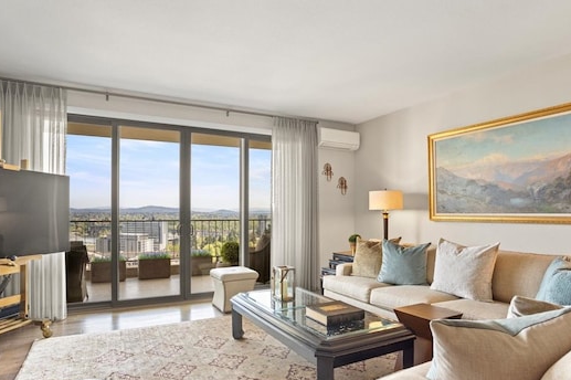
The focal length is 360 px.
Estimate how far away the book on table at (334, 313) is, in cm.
236.7
